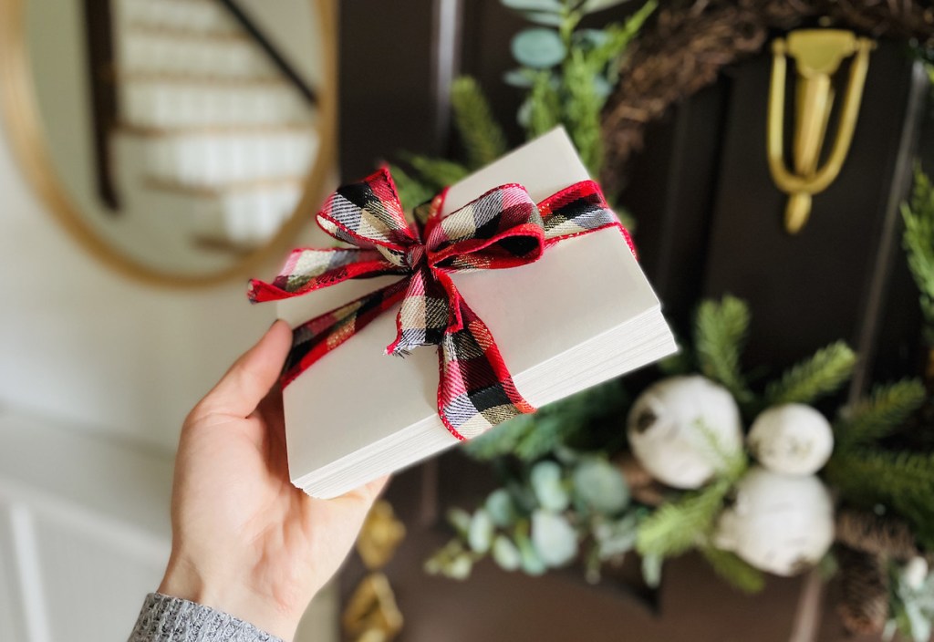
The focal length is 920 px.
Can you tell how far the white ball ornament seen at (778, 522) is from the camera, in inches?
26.3 in.
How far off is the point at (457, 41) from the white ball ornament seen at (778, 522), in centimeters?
48.5 cm.
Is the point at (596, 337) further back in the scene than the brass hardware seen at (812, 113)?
No.
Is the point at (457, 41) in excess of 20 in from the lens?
Yes.
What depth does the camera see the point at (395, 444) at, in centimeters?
55.2 cm.
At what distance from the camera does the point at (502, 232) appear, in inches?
20.6 in.
